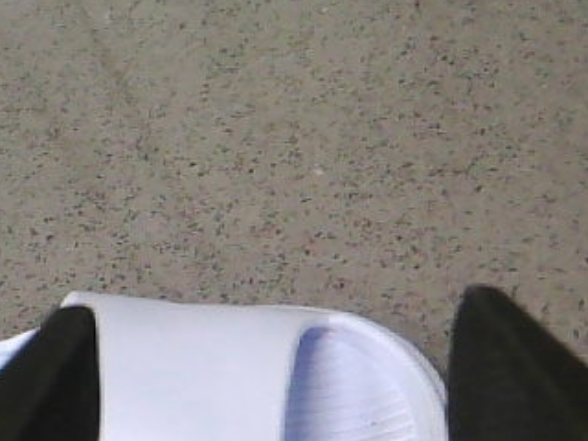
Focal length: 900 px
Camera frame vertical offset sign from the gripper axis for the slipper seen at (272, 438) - Down.
